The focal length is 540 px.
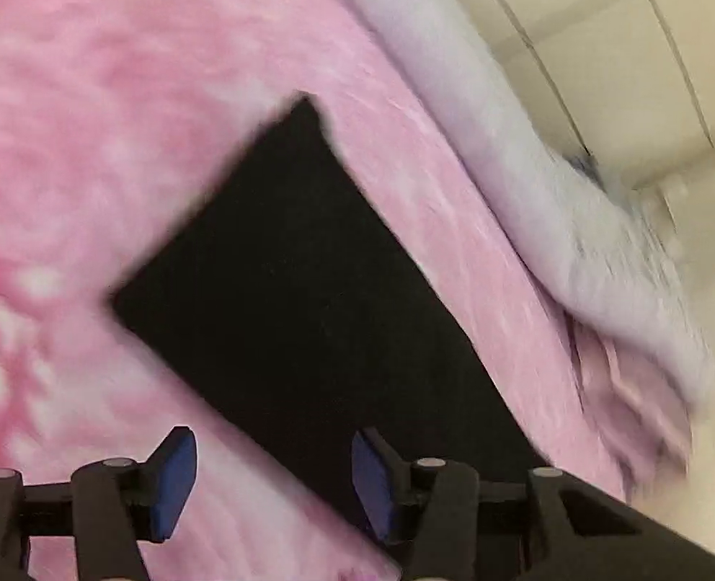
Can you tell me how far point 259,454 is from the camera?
0.739 ft

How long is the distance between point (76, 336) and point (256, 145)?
204 mm

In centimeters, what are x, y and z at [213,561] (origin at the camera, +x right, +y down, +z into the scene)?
(-5.2, 10.3, 18.1)

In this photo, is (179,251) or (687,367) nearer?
(179,251)

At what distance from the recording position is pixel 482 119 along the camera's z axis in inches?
32.48

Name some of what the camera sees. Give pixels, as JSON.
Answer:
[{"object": "pale grey-lilac cover", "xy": [502, 87]}, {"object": "black garment", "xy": [306, 296]}]

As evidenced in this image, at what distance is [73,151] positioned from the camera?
0.198 metres

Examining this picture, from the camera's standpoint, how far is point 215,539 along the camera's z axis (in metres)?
0.186

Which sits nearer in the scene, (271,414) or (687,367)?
(271,414)

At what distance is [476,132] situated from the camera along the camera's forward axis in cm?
83.1

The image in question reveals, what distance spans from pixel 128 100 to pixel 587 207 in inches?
48.15

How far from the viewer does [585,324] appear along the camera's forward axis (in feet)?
3.776

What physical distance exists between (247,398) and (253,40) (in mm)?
327

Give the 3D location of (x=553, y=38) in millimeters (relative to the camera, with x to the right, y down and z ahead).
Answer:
(875, -1073, 2032)

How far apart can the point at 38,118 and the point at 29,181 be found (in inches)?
1.37

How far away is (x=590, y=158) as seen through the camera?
2.063m

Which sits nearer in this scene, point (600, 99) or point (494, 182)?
point (494, 182)

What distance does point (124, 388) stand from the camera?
0.582ft
